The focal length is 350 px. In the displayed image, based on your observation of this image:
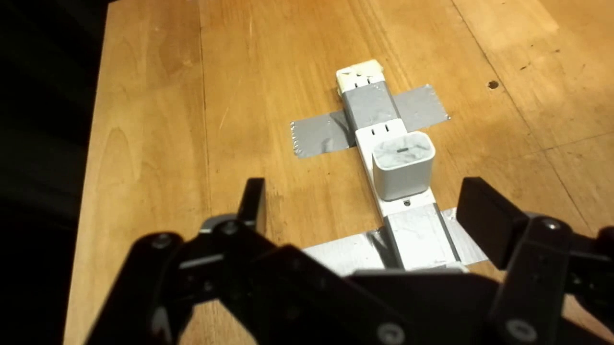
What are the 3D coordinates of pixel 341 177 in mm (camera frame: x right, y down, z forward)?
(32, 3, 339)

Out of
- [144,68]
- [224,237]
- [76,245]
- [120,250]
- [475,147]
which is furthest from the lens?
[144,68]

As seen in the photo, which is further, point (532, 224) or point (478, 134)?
point (478, 134)

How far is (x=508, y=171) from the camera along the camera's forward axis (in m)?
0.31

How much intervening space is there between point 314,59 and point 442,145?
0.595 feet

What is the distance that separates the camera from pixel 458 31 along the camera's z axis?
388 millimetres

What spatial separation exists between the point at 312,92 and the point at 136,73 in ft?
0.82

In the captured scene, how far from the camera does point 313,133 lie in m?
0.37

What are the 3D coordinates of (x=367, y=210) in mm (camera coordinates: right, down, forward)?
(53, 33, 318)

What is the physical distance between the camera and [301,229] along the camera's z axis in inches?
12.72

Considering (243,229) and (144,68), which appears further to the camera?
(144,68)

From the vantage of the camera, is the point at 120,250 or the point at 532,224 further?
the point at 120,250

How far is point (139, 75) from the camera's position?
468 mm

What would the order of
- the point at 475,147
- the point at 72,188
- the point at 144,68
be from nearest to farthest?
the point at 475,147, the point at 72,188, the point at 144,68

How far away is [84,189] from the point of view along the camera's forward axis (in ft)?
1.32

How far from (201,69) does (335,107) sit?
19.1 cm

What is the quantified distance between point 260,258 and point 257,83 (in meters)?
0.35

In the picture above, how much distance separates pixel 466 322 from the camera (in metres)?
0.08

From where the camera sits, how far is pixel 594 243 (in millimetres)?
113

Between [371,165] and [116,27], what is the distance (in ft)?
1.51

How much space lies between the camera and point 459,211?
16.3 centimetres

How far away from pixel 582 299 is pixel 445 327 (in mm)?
72

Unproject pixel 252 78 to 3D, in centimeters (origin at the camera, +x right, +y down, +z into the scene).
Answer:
(-6.8, -11.5, 42.3)
